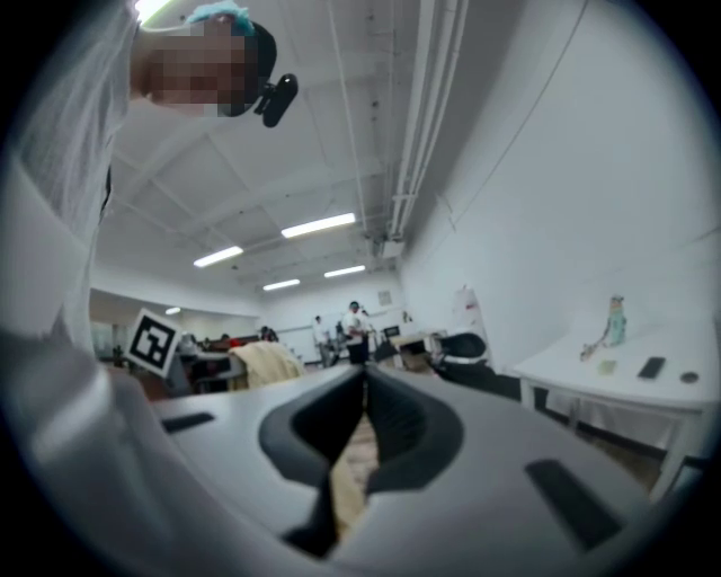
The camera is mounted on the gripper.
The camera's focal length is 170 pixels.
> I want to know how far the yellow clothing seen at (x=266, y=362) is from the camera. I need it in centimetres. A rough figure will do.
20 cm
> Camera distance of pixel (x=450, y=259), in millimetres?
2331 mm
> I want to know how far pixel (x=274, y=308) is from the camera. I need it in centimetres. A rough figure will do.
619 cm
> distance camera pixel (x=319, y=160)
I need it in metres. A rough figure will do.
2.28 m
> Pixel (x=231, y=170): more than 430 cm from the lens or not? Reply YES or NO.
NO
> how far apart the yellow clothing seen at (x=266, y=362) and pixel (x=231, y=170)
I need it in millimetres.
3251 mm
